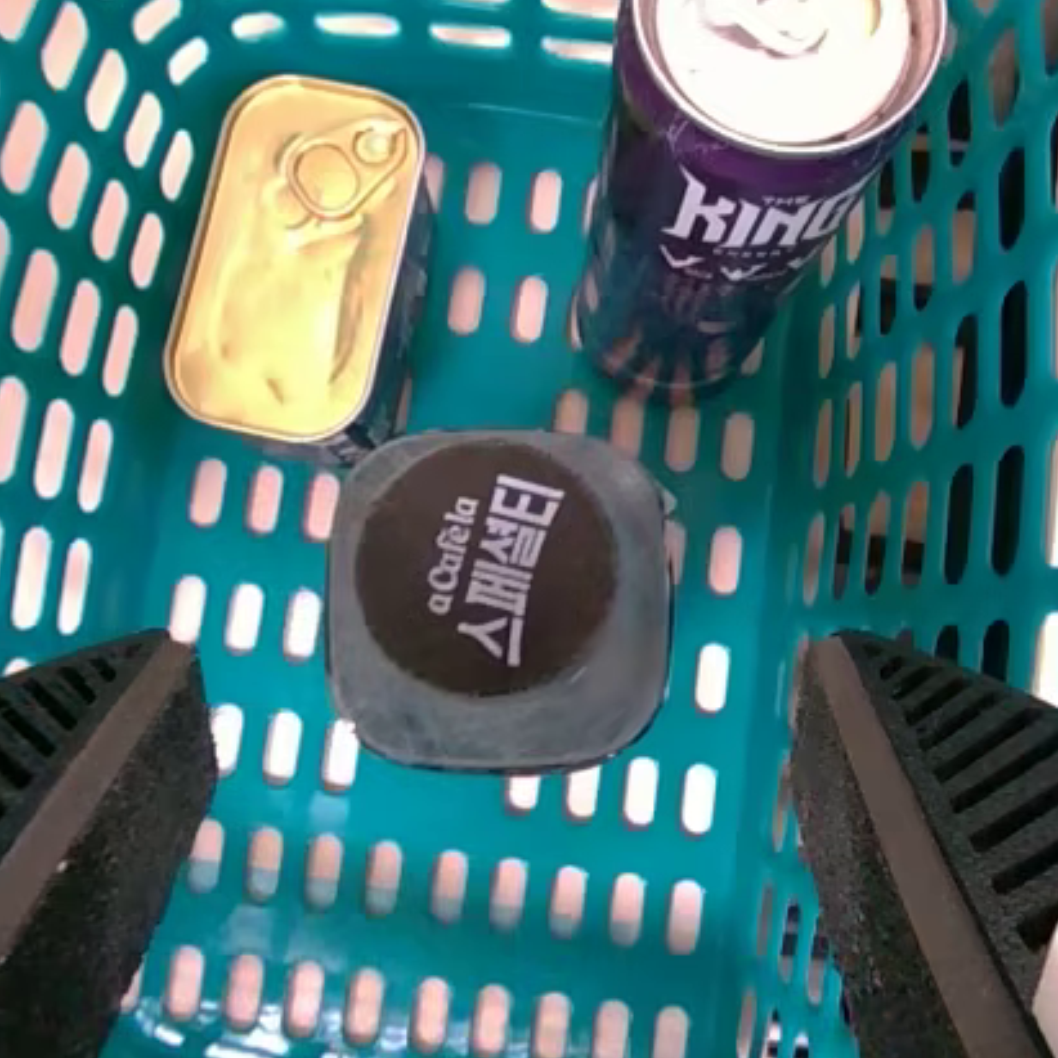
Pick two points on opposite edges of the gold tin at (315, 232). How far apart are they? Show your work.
True size ≈ 10.1 cm
Edge pixels: (267, 438), (350, 84)
Size in pixels = √((350 - 267)² + (438 - 84)²) = 364 px
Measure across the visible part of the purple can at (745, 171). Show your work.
True size ≈ 4.9 cm
Edge pixels: (605, 150), (865, 189)
Size in pixels = √((865 - 605)² + (189 - 150)²) = 263 px
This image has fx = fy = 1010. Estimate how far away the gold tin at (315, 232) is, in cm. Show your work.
Distance = focal length × true size / size in pixels = 1010 × 10.1 / 364 = 28.0 cm
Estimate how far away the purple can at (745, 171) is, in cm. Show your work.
Distance = focal length × true size / size in pixels = 1010 × 4.9 / 263 = 18.8 cm
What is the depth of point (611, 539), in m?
0.155
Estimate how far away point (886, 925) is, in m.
0.084
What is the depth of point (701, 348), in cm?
26.3
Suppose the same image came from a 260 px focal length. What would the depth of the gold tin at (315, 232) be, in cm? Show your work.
Distance = focal length × true size / size in pixels = 260 × 10.1 / 364 = 7.2 cm
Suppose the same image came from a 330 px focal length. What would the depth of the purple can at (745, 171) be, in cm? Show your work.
Distance = focal length × true size / size in pixels = 330 × 4.9 / 263 = 6.1 cm
